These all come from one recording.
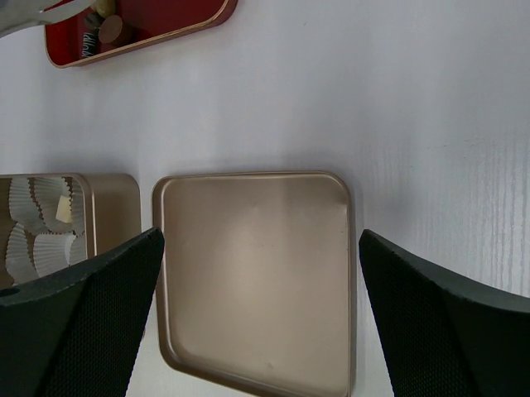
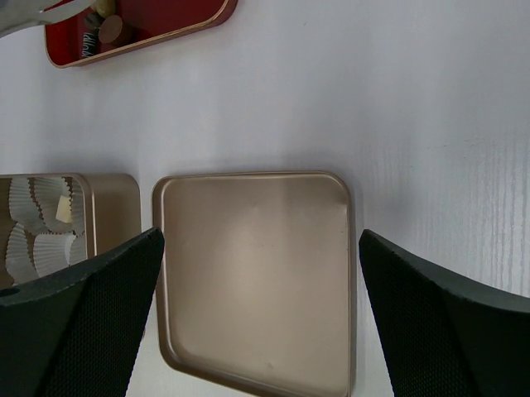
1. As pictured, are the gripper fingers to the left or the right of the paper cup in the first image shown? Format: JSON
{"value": "right"}
